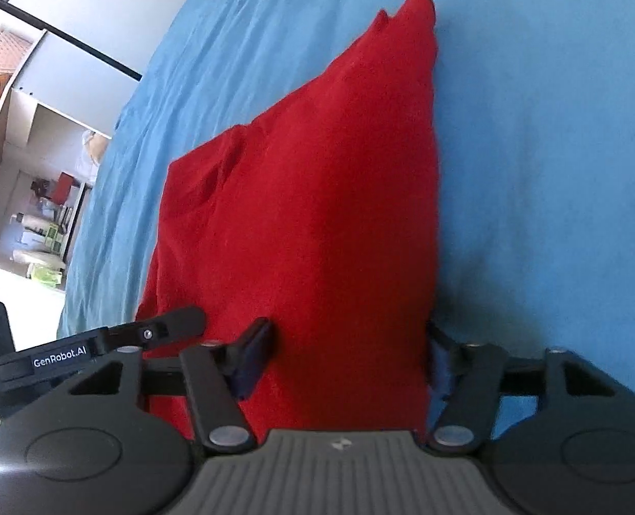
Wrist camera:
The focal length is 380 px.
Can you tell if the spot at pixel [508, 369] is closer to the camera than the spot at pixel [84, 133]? Yes.
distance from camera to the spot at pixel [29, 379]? Around 14.9 cm.
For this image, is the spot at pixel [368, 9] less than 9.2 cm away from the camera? No.
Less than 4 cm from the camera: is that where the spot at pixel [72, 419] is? No.
